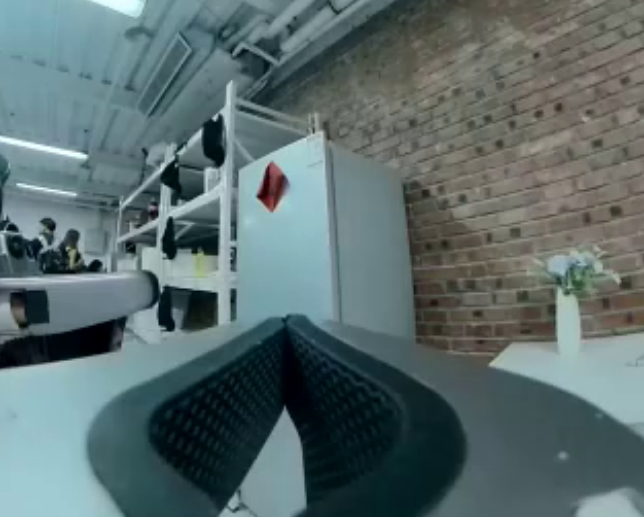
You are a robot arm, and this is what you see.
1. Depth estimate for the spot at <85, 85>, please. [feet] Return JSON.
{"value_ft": 7.3}
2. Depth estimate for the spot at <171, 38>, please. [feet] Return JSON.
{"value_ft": 6.1}
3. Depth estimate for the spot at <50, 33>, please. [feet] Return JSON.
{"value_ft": 5.0}
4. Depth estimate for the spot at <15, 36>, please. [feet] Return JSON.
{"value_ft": 4.6}
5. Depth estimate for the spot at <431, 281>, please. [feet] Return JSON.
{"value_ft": 4.4}
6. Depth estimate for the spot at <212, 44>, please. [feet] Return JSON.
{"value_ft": 5.9}
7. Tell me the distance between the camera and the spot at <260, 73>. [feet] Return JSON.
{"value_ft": 6.7}
